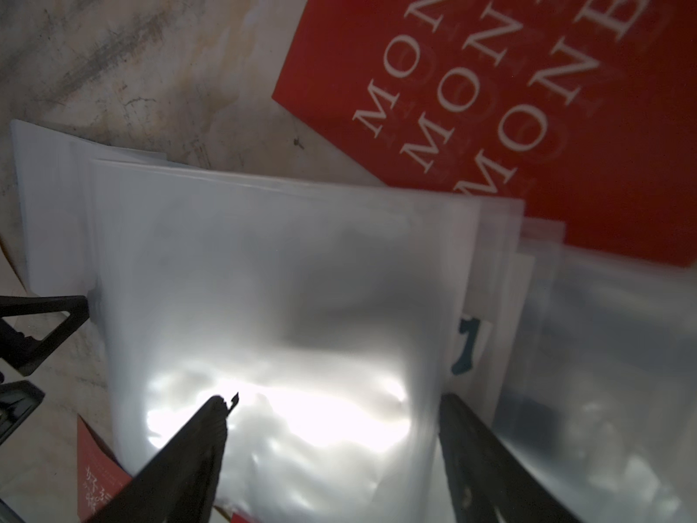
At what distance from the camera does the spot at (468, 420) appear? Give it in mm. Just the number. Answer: 84
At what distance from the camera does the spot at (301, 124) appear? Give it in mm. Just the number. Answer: 120
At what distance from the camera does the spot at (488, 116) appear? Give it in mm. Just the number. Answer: 94
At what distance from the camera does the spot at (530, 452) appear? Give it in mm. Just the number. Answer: 104
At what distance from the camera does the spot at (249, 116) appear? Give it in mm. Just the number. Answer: 129
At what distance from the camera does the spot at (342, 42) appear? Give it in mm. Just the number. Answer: 107
